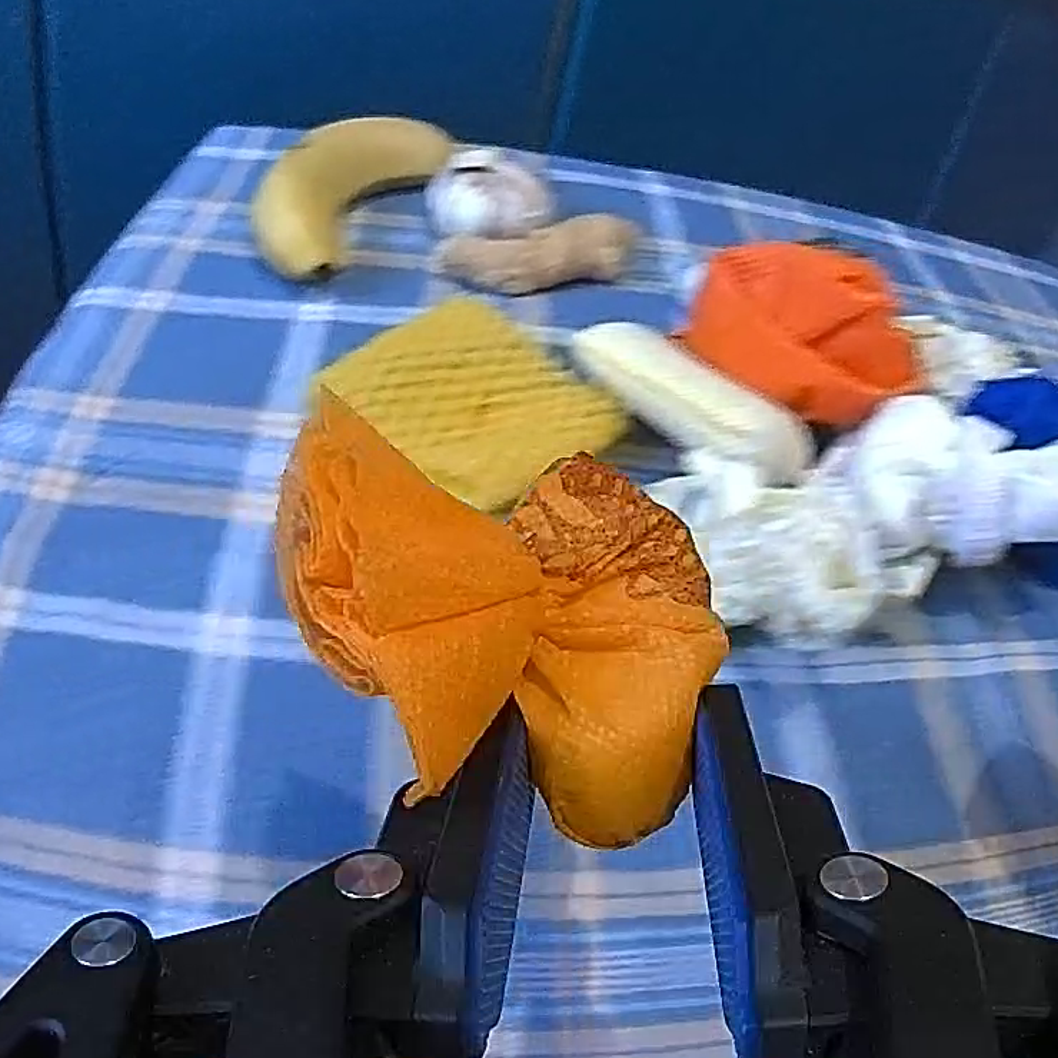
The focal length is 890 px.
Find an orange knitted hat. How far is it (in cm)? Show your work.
Location: (808, 332)
Opposite edges: (708, 267), (921, 389)
Span in pixels = √((921 - 708)² + (389 - 267)²) = 245 px
Actual span ≈ 8.3 cm
Depth = focal length × actual span / span in pixels = 890 × 8.3 / 245 = 30.2 cm
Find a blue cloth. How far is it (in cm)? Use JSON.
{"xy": [1047, 428], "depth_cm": 26.1}
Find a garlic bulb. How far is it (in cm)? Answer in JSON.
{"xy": [483, 195], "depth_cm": 36.5}
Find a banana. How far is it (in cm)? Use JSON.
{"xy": [336, 183], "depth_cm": 35.9}
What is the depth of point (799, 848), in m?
0.082
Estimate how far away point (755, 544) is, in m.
0.220
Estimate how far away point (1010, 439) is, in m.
0.264
